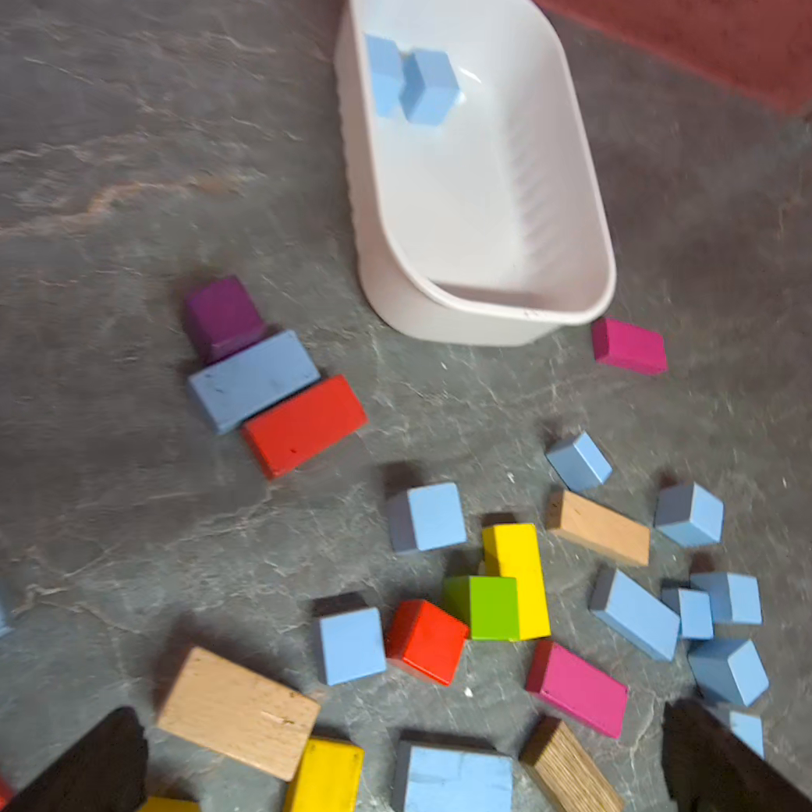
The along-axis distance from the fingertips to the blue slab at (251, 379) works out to 18.8 centimeters.
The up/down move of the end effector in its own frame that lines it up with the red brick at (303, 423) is 3.3 centimeters down.
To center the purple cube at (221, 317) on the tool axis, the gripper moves 8.8 centimeters left and 1.9 centimeters up.
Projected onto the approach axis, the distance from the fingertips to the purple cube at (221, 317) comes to 18.9 centimeters.
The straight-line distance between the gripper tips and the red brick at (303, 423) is 19.5 centimeters.
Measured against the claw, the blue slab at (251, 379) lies left.
